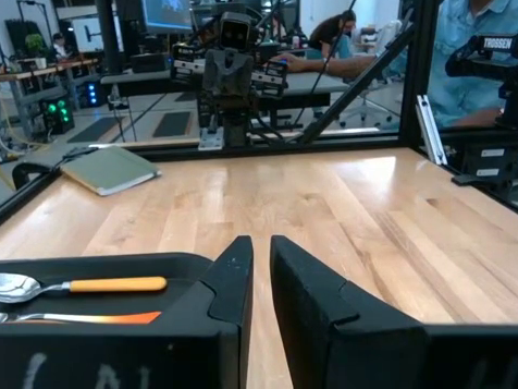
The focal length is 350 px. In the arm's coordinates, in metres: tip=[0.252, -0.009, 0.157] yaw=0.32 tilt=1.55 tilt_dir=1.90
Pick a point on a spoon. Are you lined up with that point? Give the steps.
Spoon: pixel (5, 287)
Spot straight below the gripper: below the picture
Gap right in the picture ≈ -0.250 m
Gap up in the picture ≈ 0.204 m
Picture right, in the arm's axes = (cos(yaw), sin(yaw)) = (cos(0.32), sin(0.32)) = (0.949, 0.315)
Picture up, in the arm's axes = (-sin(yaw), cos(yaw)) = (-0.315, 0.949)
Move = gap right × picture right + gap up × picture up = -0.250 × (0.949, 0.315) + 0.204 × (-0.315, 0.949) = (-0.302, 0.115) m
Goal = tip + move = (0.252, -0.009) + (-0.302, 0.115) = (-0.050, 0.106) m
Length of the move = √((-0.302)² + 0.115²) = 0.323 m
Lined up (within 0.02 m)? 0.323 ≥ 0.02, so no
